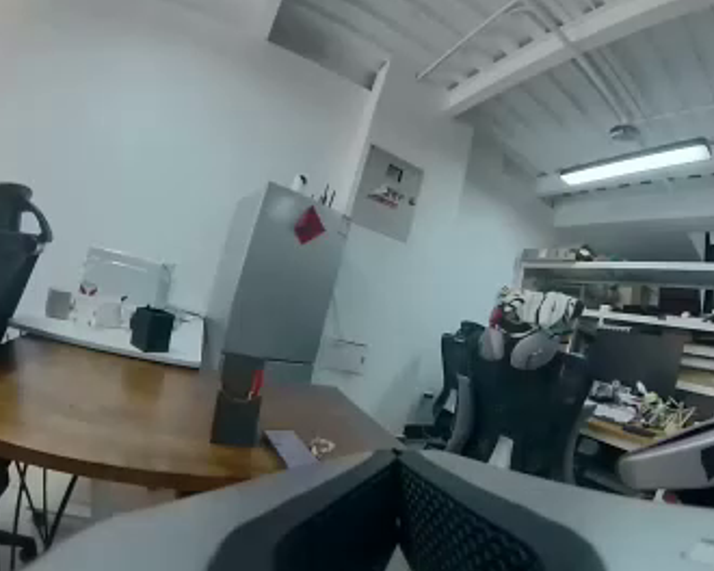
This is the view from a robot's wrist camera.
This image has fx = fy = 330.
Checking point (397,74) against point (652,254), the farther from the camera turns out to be point (652,254).
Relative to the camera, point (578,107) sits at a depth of 2.06 m.
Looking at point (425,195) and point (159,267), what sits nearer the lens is point (159,267).
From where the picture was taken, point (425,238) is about 2.44 m away.
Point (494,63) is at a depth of 1.99 m.
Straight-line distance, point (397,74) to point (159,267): 2.19 m.
